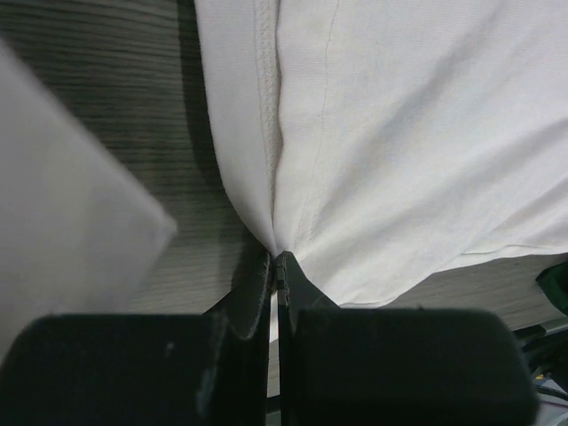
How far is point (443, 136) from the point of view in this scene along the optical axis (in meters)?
0.163

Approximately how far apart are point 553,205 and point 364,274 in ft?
0.452

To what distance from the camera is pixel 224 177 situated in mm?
131

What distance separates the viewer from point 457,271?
243 mm

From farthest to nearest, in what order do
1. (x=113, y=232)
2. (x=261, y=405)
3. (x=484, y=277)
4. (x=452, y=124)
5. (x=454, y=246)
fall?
1. (x=484, y=277)
2. (x=454, y=246)
3. (x=452, y=124)
4. (x=113, y=232)
5. (x=261, y=405)

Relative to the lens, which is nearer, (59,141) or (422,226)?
(59,141)

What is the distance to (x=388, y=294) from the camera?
0.686 ft

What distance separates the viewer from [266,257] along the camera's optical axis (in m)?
0.136

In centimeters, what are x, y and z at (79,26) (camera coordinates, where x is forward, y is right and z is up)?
(9.7, -5.8, 5.3)

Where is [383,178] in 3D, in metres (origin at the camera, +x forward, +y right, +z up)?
(0.161, 0.046, 0.017)

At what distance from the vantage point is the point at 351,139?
147 millimetres

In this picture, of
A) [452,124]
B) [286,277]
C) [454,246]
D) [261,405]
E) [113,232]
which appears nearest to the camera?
[261,405]

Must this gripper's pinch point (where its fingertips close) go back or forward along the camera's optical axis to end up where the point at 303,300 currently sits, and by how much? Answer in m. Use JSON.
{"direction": "back", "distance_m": 0.059}

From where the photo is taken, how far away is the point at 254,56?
0.377ft

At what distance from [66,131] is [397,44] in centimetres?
12.1

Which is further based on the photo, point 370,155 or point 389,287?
point 389,287

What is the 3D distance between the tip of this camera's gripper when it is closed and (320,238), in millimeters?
27

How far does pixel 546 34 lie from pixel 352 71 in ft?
0.312

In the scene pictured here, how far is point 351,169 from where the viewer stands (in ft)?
0.504

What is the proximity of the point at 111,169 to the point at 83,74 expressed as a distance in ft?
0.103

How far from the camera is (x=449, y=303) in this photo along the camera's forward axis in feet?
0.872

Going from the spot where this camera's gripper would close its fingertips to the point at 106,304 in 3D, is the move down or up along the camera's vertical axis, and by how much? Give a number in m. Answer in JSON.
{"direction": "down", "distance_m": 0.021}

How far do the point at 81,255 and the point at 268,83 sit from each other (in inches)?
3.78

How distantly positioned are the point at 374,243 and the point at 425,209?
0.033 m

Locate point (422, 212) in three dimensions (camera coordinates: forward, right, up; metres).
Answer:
(0.186, 0.074, 0.001)

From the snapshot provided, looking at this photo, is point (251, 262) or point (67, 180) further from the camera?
point (251, 262)

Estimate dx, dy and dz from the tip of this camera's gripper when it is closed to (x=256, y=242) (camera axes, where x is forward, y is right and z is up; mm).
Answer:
(14, -10, 5)
